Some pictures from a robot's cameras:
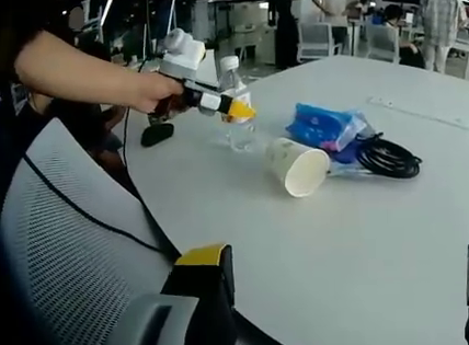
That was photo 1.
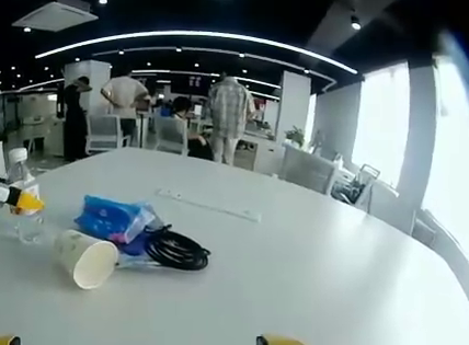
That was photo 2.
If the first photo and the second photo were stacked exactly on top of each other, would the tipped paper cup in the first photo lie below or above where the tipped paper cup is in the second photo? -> above
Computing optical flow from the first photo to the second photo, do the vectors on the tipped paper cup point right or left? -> left
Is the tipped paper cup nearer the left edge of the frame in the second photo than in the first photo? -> yes
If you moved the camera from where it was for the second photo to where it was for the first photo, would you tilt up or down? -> down
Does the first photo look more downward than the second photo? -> yes
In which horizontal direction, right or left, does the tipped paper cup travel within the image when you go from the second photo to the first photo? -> right
